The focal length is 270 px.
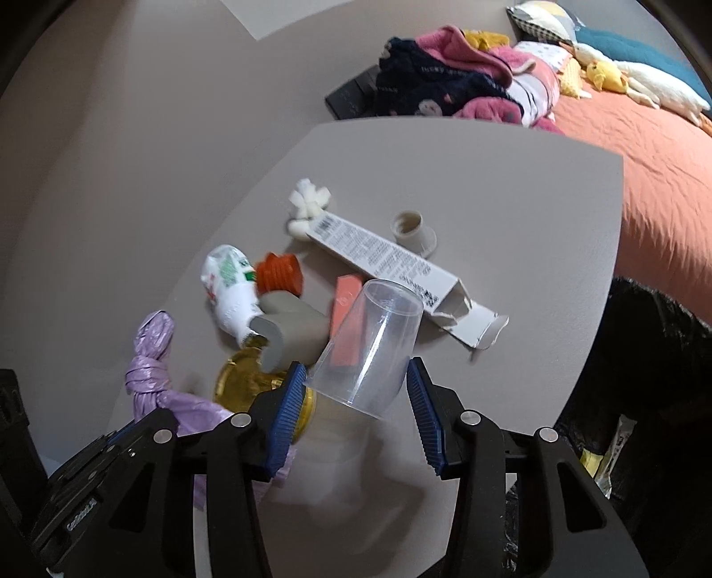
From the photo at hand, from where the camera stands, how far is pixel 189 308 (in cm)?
33.3

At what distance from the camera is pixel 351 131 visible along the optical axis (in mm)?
359

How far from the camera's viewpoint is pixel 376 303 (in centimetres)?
11.7

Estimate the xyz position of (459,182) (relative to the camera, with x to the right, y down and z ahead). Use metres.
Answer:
(0.091, -0.104, 0.214)

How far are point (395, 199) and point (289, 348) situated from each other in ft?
0.549

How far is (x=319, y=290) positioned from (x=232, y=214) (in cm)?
29.0

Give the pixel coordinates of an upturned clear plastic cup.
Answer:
(370, 342)

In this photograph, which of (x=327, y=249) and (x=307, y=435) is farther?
(x=327, y=249)

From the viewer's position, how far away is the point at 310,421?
0.174m

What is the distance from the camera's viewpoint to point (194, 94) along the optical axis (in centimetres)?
27.2

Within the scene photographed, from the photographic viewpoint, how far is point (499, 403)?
12.7 cm

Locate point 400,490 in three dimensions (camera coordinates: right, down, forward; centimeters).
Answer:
(2.5, 10.9, 12.7)

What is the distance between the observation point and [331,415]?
0.170 m

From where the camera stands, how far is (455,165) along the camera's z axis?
8.86 inches

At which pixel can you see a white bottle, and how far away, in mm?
[231, 285], 224 mm

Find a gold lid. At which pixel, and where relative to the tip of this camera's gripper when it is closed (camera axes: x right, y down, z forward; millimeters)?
[245, 377], offset (-80, 19, 47)

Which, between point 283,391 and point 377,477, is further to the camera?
point 377,477

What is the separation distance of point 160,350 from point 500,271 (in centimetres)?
22.8

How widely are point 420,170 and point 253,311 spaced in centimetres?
20.4

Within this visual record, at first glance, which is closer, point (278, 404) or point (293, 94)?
point (278, 404)

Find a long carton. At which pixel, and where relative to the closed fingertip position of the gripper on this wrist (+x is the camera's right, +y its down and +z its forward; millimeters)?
(382,262), offset (15, -60, 47)
